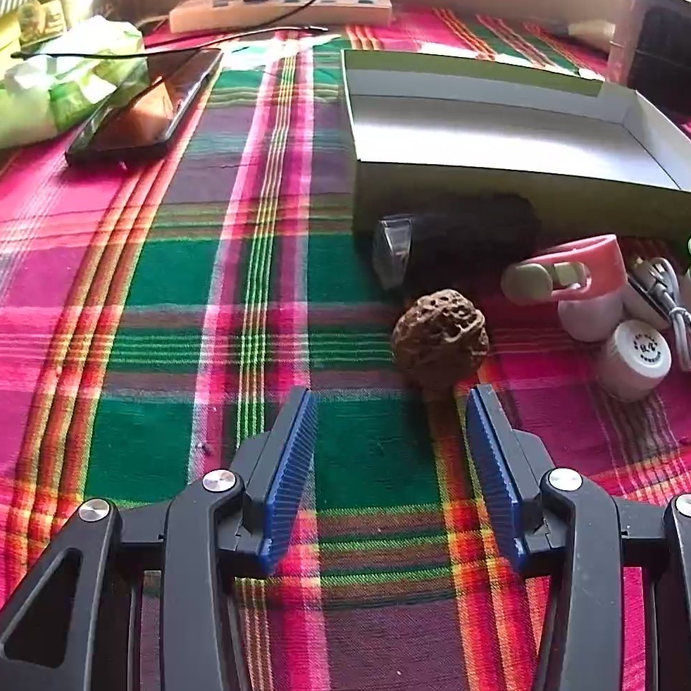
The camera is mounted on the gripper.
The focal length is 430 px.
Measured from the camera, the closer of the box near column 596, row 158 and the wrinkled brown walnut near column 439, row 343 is the wrinkled brown walnut.
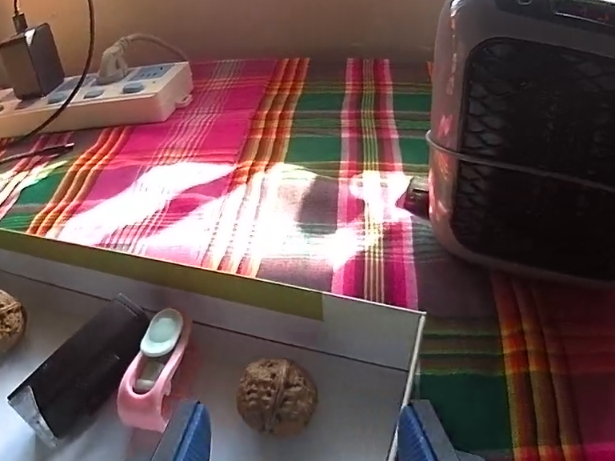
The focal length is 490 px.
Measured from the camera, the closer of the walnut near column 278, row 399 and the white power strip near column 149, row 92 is the walnut.
